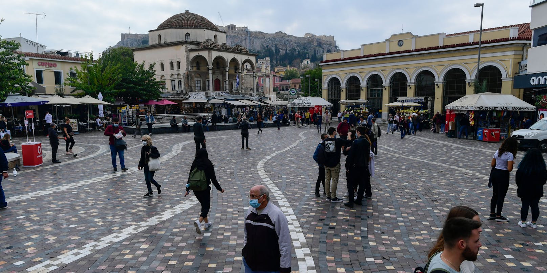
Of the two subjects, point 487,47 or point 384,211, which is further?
point 487,47

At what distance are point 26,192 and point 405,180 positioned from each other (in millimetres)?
10520

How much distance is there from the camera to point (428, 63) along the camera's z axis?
36062mm

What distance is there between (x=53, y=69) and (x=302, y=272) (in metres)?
37.7

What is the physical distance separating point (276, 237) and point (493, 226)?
528 centimetres

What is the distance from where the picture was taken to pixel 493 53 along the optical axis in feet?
103

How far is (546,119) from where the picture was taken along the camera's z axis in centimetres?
1694

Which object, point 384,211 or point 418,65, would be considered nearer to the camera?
point 384,211

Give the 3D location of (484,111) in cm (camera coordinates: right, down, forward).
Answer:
(1292, -155, 2130)

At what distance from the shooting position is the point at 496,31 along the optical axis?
31438 millimetres

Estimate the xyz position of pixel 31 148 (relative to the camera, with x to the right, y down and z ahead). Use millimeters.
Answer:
(-8621, 416, 12367)

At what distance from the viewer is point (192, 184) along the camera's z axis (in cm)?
623

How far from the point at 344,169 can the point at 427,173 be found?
8.64 ft

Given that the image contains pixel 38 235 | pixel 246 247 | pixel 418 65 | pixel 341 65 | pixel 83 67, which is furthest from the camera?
pixel 341 65

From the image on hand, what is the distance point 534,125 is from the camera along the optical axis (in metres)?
17.1

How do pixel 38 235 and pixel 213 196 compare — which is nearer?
pixel 38 235

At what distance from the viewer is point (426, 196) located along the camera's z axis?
341 inches

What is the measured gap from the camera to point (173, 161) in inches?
536

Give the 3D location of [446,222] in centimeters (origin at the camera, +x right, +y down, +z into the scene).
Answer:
(129, 64, 259)

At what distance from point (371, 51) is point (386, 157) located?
29.6 metres

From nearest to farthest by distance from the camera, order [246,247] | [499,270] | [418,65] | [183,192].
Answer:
[246,247] → [499,270] → [183,192] → [418,65]

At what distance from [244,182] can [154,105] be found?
1479 inches

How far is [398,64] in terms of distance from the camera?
1508 inches
